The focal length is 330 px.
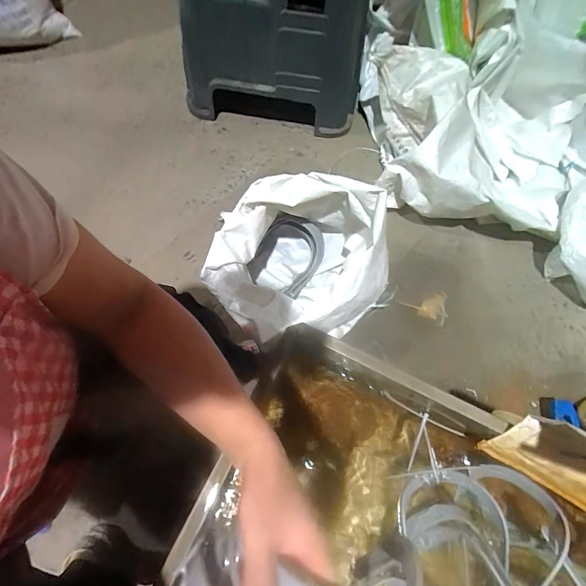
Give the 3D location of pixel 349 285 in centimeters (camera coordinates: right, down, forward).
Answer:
(10.2, -1.4, 59.6)

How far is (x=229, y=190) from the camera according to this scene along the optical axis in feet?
3.157

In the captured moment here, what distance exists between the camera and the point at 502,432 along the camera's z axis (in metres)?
0.492

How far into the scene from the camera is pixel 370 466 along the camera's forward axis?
2.205 feet

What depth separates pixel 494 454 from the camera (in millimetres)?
519

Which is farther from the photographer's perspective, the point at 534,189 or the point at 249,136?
the point at 249,136

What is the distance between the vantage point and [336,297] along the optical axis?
2.008ft

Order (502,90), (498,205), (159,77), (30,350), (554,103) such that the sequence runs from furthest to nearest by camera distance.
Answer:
(159,77), (554,103), (502,90), (498,205), (30,350)

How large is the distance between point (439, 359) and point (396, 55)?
0.736 metres

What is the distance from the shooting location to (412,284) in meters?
0.914

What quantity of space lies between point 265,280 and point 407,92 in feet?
1.960

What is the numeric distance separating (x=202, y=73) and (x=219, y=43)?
3.75 inches

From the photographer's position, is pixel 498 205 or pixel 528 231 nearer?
pixel 498 205

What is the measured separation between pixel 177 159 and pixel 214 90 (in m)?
0.239

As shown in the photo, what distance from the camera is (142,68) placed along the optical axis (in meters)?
1.141

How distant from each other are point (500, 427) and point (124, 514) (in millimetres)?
688

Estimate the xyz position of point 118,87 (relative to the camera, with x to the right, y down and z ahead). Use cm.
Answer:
(-60.2, -70.9, 113.5)

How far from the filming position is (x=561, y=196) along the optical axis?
0.844 m

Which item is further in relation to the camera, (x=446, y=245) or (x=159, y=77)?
(x=159, y=77)

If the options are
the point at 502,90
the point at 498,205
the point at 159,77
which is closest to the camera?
the point at 498,205

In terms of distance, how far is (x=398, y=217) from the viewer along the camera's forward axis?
0.925 metres

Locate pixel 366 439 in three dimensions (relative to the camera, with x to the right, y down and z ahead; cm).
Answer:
(15.3, 30.5, 68.3)

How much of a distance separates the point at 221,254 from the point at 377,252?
298 mm
